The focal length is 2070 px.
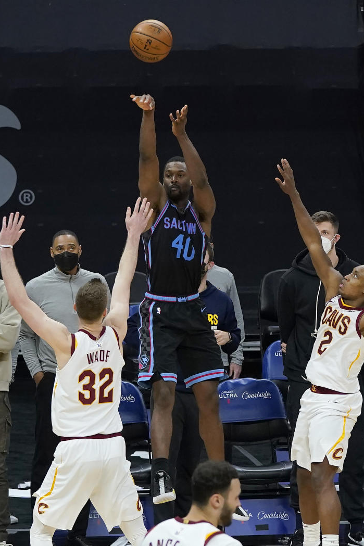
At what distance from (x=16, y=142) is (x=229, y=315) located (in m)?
7.17

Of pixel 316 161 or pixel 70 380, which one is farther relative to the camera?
pixel 316 161

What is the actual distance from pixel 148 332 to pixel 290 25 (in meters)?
9.60

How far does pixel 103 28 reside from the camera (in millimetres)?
21780

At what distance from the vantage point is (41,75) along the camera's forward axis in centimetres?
2188

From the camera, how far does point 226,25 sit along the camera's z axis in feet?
71.8

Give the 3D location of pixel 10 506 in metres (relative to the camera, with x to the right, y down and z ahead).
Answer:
(-1.33, 1.82, 16.10)

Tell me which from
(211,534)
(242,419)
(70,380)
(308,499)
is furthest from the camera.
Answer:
(242,419)

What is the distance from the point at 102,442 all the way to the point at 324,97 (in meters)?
12.1

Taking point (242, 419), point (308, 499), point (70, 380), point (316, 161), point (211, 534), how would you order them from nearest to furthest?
1. point (211, 534)
2. point (70, 380)
3. point (308, 499)
4. point (242, 419)
5. point (316, 161)

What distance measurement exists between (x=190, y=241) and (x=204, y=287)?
2217mm

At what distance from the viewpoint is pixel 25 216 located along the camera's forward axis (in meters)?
21.9

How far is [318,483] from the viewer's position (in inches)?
473

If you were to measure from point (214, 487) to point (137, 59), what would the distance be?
1478cm

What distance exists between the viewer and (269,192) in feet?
72.8

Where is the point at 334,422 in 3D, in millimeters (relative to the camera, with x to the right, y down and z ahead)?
(896, 878, 12139)

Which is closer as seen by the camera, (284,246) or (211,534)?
(211,534)

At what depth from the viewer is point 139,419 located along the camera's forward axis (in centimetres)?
1476

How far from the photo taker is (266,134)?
22.2m

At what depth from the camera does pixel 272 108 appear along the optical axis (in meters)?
22.2

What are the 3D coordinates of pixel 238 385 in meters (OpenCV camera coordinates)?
(0.42, 0.82, 15.14)

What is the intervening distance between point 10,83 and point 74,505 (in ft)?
38.5
